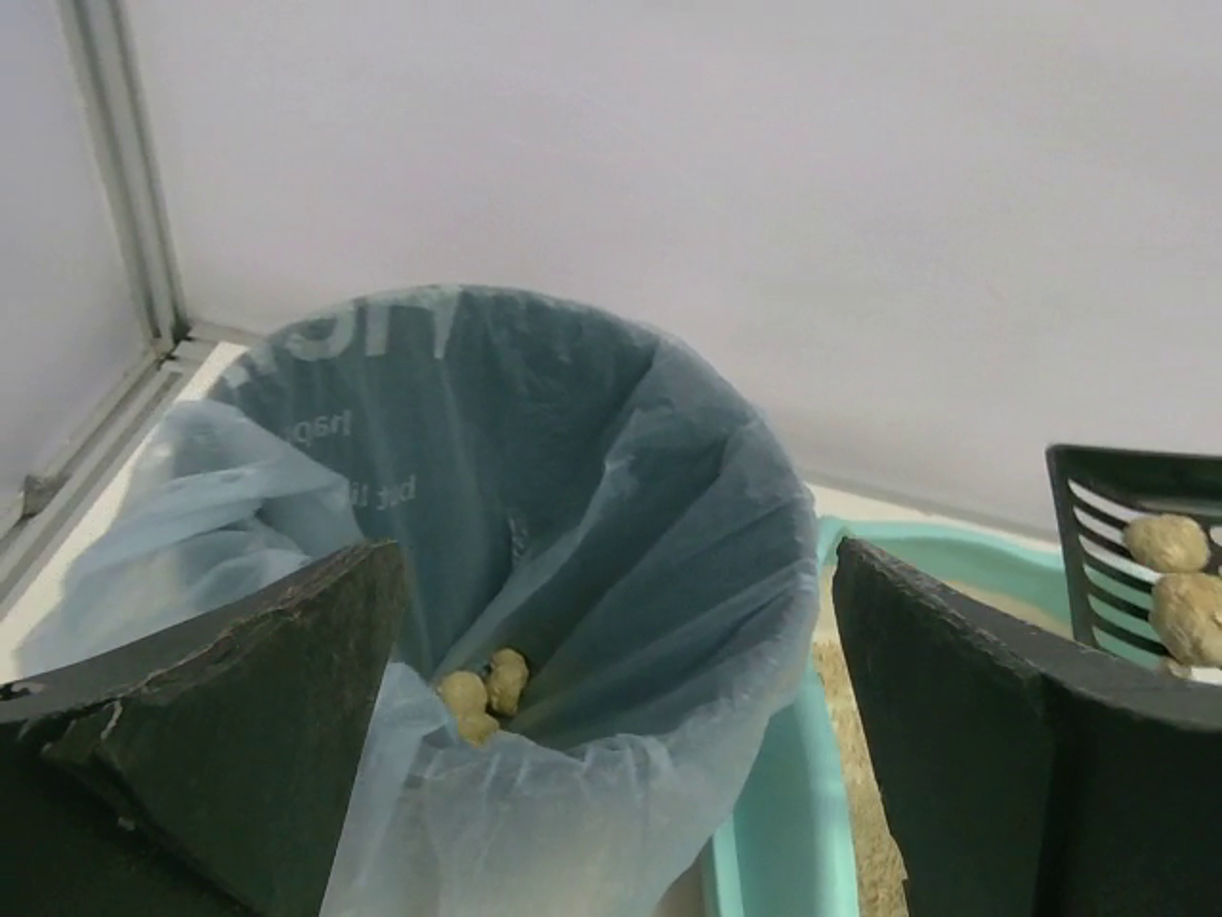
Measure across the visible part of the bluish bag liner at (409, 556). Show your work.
Physical size ≈ 23.7 cm
Edges: (207, 394), (730, 813)
Apparent size = sqrt((730 - 207)^2 + (813 - 394)^2) = 670 px
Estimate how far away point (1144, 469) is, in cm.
26.4
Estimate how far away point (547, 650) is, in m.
0.44
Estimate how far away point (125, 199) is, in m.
0.60
